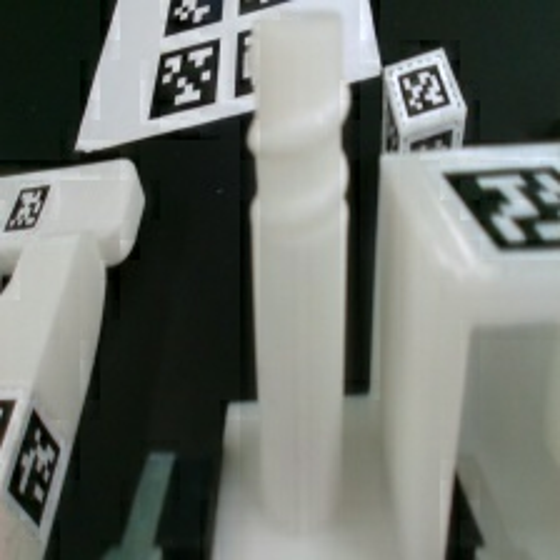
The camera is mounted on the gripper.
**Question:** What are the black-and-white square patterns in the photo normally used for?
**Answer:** Helping cameras track position and orientation

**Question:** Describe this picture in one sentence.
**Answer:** Several white objects, some bearing black-and-white square markers, are seen close up against a black surface, with a sheet of similar markers behind them.

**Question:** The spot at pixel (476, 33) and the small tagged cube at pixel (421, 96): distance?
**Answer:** about 3.7in

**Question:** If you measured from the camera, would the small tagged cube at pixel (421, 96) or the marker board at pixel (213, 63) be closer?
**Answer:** the small tagged cube

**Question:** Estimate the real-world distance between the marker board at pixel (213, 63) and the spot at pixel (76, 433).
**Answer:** about 6.6in

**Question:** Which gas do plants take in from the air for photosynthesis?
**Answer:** Carbon dioxide

